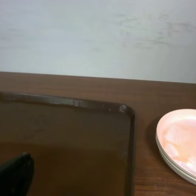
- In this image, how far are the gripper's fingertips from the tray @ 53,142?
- 275 mm
